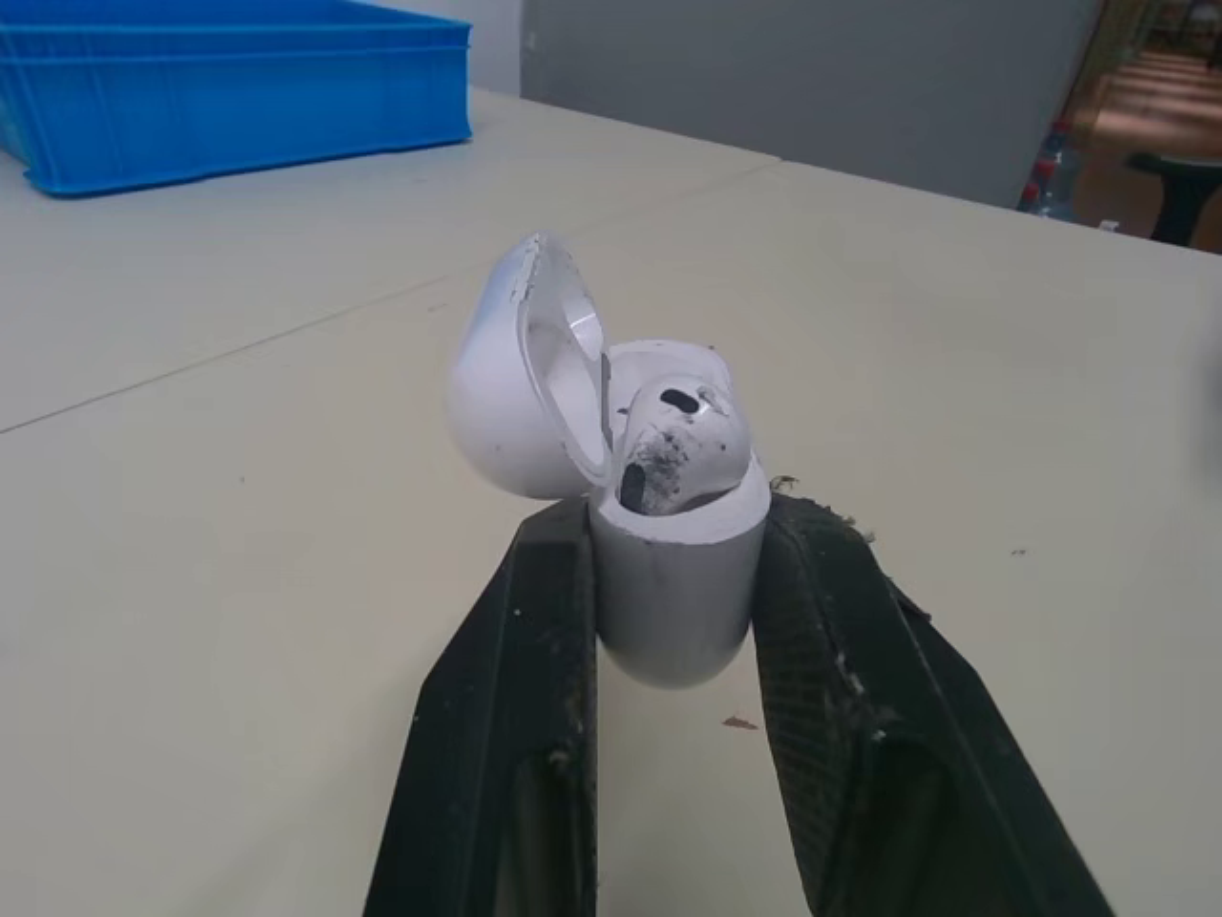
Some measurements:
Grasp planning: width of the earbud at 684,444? approx. 0.5 inches
